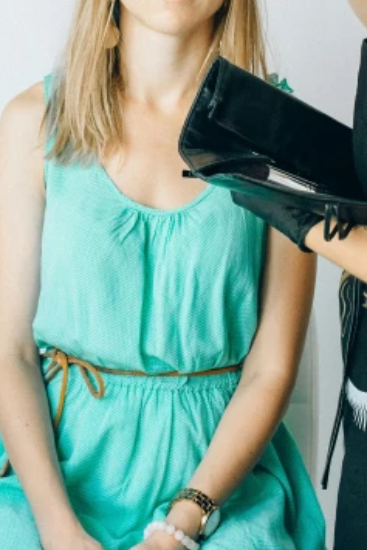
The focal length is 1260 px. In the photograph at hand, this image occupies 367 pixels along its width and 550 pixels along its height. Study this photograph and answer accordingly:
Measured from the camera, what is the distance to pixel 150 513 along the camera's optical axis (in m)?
1.57

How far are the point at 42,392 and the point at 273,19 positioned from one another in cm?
74

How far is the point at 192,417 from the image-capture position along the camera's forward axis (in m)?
1.61

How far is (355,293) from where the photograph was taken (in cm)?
137

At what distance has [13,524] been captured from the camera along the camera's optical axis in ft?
4.98

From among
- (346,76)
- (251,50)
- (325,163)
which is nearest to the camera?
(325,163)

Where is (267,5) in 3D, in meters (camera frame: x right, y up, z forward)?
(0.13, 0.43, 1.98)

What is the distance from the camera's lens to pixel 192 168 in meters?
1.28

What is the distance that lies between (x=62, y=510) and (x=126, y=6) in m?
0.64

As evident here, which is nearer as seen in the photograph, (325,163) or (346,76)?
(325,163)

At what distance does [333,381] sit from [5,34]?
2.60ft

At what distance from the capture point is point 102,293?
1.58 m

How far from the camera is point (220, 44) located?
168 centimetres

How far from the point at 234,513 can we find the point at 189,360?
199 mm

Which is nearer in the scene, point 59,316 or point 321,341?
point 59,316

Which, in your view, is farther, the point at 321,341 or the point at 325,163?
the point at 321,341

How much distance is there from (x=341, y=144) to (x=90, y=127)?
356 millimetres

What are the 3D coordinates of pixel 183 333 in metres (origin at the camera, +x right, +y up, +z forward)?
(0.00, -0.07, 1.60)

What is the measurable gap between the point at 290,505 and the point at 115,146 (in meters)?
0.52

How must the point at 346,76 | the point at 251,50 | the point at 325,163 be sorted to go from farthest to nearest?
the point at 346,76 > the point at 251,50 > the point at 325,163

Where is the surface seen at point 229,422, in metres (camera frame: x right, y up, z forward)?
(0.06, -0.18, 1.57)

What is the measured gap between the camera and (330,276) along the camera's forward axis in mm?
2112

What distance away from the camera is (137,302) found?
159 cm
